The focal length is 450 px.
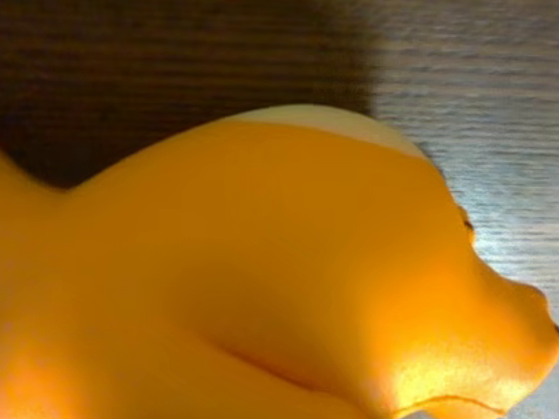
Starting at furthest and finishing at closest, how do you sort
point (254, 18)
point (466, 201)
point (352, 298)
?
point (466, 201)
point (254, 18)
point (352, 298)

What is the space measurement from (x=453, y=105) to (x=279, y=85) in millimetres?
37

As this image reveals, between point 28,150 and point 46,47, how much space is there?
0.02 metres

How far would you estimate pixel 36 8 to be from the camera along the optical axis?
8.1cm

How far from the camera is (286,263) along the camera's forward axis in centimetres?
5.7

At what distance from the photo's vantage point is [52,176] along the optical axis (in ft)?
0.33

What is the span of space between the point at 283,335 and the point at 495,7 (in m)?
0.07

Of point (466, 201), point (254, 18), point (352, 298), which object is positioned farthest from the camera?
point (466, 201)

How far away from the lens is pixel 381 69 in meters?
0.09

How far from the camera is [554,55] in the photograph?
86 mm

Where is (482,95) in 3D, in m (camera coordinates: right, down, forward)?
(0.043, -0.024, 0.091)

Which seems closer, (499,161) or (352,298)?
(352,298)

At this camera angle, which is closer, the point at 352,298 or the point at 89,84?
the point at 352,298

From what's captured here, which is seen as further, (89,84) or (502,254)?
(502,254)

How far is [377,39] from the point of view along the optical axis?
85mm

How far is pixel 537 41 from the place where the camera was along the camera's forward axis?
8.5 cm

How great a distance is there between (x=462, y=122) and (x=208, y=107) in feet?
0.18

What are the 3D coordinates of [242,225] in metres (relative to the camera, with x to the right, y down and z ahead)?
(-0.005, 0.002, 0.058)

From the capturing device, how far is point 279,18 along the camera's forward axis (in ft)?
0.27

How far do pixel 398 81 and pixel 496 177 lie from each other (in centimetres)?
3.5

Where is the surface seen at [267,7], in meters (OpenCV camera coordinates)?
(-0.002, -0.037, 0.081)

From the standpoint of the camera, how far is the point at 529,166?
0.10m
